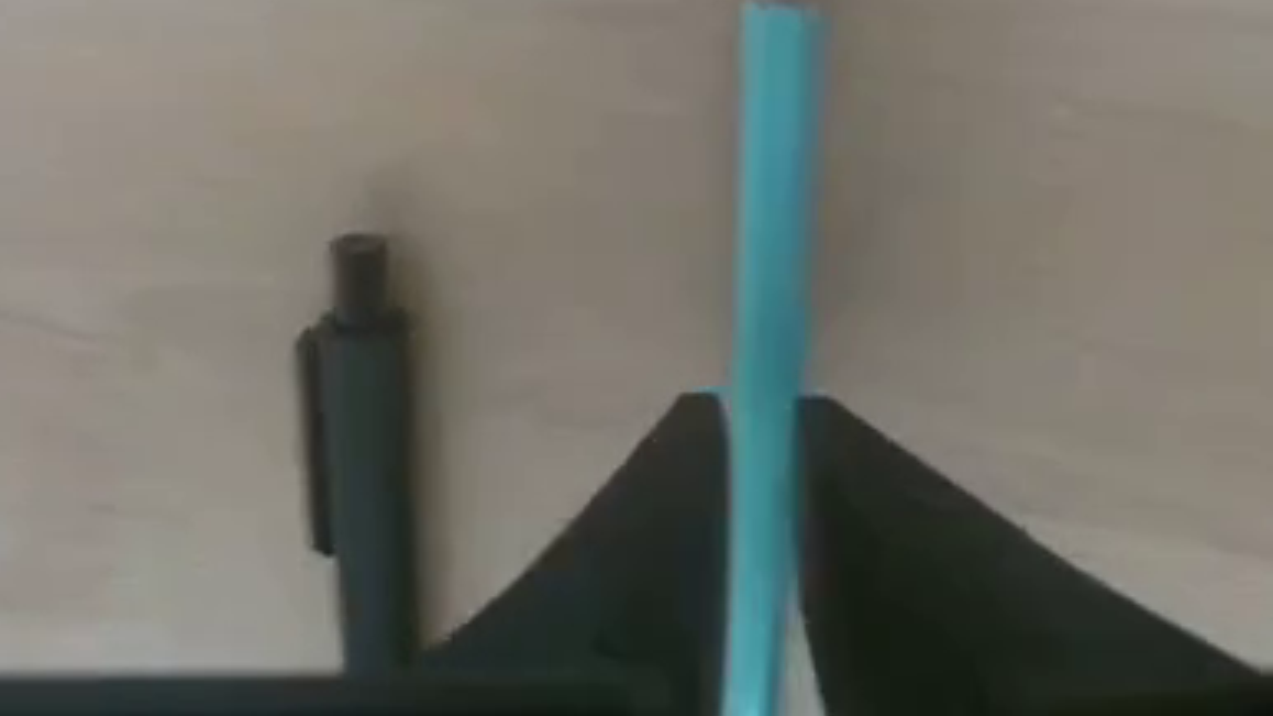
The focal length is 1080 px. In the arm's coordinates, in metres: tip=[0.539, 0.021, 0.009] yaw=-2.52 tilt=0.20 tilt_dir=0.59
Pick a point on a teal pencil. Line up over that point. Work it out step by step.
Teal pencil: at (773, 169)
Where the gripper would land: (791, 398)
Error right in the picture ≈ -0.002 m
Error up in the picture ≈ 0.026 m
Picture right, in the arm's axes = (cos(yaw), sin(yaw)) = (cos(-2.52), sin(-2.52)) = (-0.813, -0.582)
Picture up, in the arm's axes = (-sin(yaw), cos(yaw)) = (0.582, -0.813)
Move = error right × picture right + error up × picture up = -0.002 × (-0.813, -0.582) + 0.026 × (0.582, -0.813) = (0.017, -0.020) m
New position = tip + move = (0.539, 0.021) + (0.017, -0.020) = (0.556, 0.001) m
Length of the move = √(0.017² + (-0.020)²) = 0.026 m
Lined up before the move (within 0.02 m)? 0.026 ≥ 0.02, so no
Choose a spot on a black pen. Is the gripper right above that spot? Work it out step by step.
Black pen: at (357, 433)
Where the gripper would land: (791, 398)
Error right in the picture ≈ -0.048 m
Error up in the picture ≈ -0.005 m
Picture right, in the arm's axes = (cos(yaw), sin(yaw)) = (cos(-2.52), sin(-2.52)) = (-0.813, -0.582)
Picture up, in the arm's axes = (-sin(yaw), cos(yaw)) = (0.582, -0.813)
Move = error right × picture right + error up × picture up = -0.048 × (-0.813, -0.582) + (-0.005) × (0.582, -0.813) = (0.036, 0.032) m
New position = tip + move = (0.539, 0.021) + (0.036, 0.032) = (0.575, 0.053) m
Length of the move = √(0.036² + 0.032²) = 0.048 m
Lined up (within 0.02 m)? 0.048 ≥ 0.02, so no
